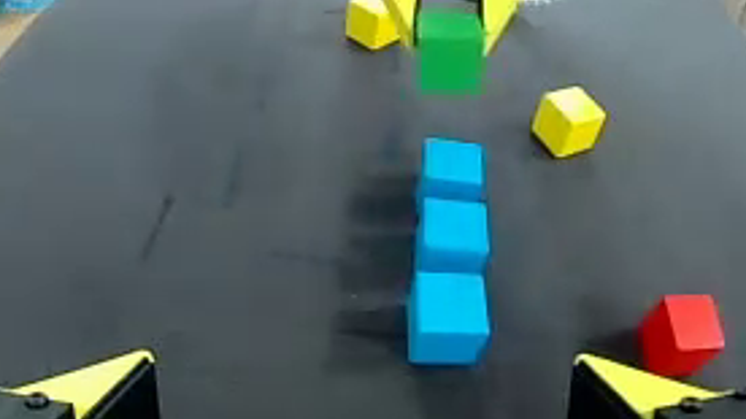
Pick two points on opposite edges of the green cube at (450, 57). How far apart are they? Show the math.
Real size ≈ 3.8 cm
Edges: (450, 12), (450, 93)
Size in pixels = 93 − 12 = 81 px
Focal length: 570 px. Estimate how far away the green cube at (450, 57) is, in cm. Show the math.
Distance from the camera = focal length × real size ÷ size in pixels = 570 × 3.8 ÷ 81 = 26.7 cm
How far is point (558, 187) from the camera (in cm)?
32.7
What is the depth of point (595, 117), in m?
0.330
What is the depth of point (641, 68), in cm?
43.2
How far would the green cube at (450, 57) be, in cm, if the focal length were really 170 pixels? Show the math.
Distance from the camera = focal length × real size ÷ size in pixels = 170 × 3.8 ÷ 81 = 8.0 cm
